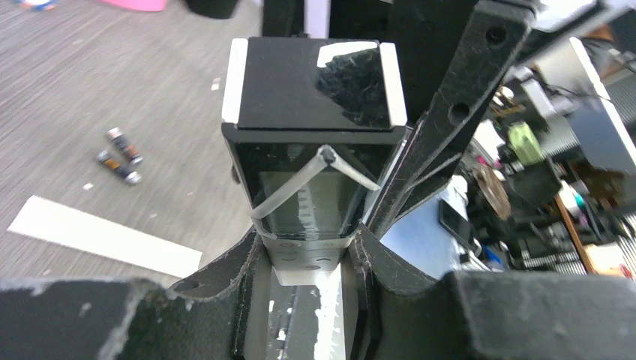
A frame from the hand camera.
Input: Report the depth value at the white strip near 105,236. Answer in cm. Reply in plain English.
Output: From where the picture was taken, the white strip near 105,236 is about 28.8 centimetres away.
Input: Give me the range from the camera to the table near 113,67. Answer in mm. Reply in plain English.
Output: Relative to the camera, the table near 113,67 sits at a depth of 368 millimetres.
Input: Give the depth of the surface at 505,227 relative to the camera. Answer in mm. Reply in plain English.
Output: From where the picture was taken, the surface at 505,227 is about 2679 millimetres away.
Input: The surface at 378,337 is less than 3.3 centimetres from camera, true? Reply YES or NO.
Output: NO
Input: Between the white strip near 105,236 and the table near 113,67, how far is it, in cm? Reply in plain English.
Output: The Euclidean distance from the table near 113,67 to the white strip near 105,236 measures 20.1 centimetres.
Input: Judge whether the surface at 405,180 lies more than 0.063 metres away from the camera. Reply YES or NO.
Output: YES
